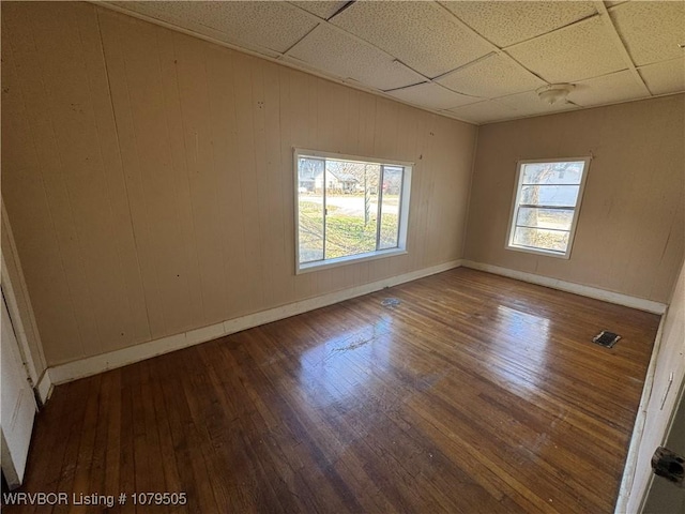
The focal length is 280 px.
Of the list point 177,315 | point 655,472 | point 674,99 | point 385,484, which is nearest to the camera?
point 655,472

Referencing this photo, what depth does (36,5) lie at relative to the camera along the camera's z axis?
1.66m

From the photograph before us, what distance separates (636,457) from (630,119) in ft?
13.1

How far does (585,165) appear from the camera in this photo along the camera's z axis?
151 inches

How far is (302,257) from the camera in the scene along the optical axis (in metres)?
3.28

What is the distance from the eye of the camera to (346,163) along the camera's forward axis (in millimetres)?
3412

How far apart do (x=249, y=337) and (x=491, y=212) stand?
4.44 metres

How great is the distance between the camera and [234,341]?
267 cm

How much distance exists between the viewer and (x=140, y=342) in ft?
7.64

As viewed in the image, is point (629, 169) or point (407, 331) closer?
point (407, 331)

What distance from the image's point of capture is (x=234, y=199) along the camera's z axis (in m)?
2.58

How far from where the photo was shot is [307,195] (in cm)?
310

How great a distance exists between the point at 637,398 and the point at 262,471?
2602 mm

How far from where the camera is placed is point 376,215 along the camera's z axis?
4004mm

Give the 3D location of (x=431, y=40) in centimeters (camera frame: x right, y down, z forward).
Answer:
(68, -166, 211)

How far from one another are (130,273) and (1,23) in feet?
5.34

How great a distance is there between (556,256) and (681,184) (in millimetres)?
1471

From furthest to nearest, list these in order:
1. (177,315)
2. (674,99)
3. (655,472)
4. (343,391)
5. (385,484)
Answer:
1. (674,99)
2. (177,315)
3. (343,391)
4. (385,484)
5. (655,472)

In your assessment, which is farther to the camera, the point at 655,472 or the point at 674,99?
the point at 674,99

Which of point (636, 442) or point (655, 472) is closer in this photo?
point (655, 472)

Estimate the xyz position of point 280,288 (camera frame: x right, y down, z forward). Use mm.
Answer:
(-686, 352, 3078)

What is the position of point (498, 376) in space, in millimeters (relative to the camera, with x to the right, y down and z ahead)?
(1247, 955, 2209)

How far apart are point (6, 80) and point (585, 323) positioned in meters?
5.29
